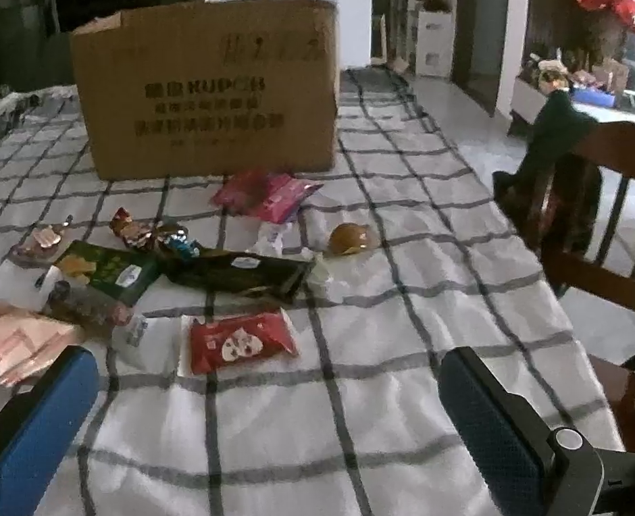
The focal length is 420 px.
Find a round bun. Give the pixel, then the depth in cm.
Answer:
(350, 238), 28.7 cm

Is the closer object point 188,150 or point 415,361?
point 415,361

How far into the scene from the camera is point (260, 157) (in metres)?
0.36

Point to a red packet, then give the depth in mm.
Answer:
(242,341), 210 mm

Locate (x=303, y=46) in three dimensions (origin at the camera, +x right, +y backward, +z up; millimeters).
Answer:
(-8, -300, 166)

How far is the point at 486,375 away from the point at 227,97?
30.4 centimetres

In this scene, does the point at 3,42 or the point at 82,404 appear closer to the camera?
the point at 82,404

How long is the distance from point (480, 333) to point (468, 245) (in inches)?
3.33

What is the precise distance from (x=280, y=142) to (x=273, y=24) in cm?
10.6

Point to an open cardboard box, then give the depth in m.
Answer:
(209, 84), 0.313 m

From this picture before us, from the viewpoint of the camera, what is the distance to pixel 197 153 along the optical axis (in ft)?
1.17

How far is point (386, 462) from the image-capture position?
0.17 meters

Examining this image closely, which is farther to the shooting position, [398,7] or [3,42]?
[398,7]

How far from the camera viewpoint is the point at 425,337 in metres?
0.23

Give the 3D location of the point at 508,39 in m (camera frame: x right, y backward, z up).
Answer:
(1.275, -2.217, 1.358)

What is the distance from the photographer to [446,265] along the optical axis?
27.9cm

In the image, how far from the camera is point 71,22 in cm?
132.9

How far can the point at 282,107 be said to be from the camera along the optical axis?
1.094ft

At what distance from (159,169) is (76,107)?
1.166 ft

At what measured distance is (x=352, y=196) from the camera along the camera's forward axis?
35.1 cm
